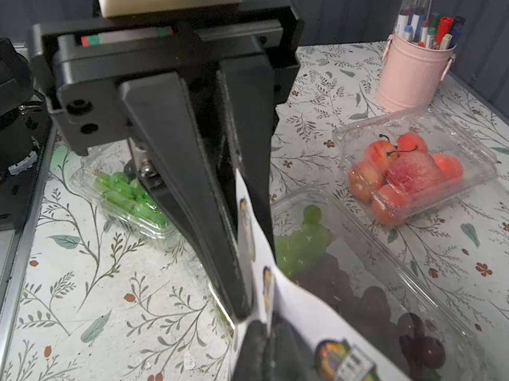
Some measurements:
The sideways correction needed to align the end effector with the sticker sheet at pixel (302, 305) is 0.7 cm to the right.
